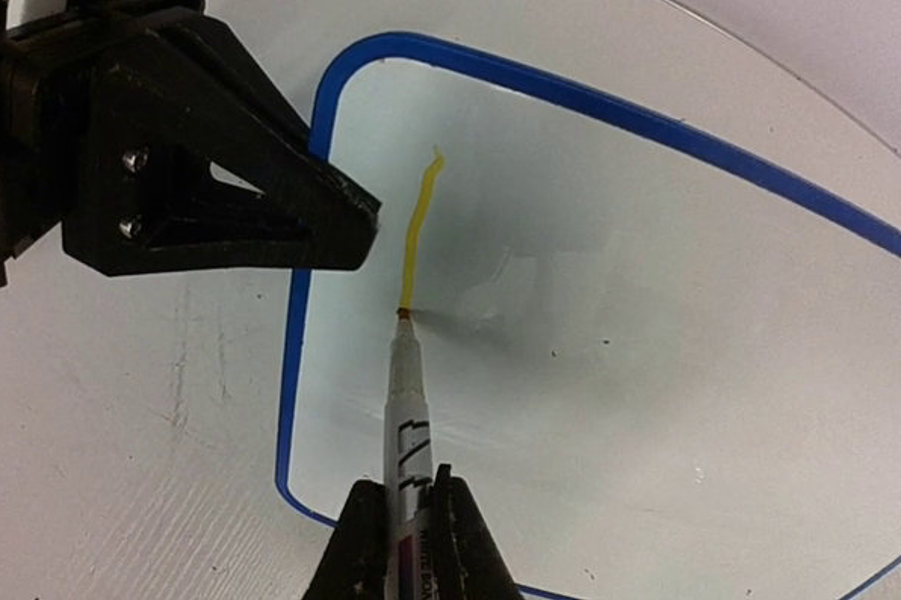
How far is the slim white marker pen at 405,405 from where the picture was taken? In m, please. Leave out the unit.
0.112
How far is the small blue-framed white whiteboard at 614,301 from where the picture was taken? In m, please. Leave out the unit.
0.127
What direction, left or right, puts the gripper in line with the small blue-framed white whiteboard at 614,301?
right
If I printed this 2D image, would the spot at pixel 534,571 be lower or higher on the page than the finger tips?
lower
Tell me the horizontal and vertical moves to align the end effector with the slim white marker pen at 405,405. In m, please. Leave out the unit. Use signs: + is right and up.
[-0.003, +0.005]
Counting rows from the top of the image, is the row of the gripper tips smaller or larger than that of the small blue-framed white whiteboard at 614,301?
larger
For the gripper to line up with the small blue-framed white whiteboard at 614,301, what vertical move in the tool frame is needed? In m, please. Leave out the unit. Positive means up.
+0.017
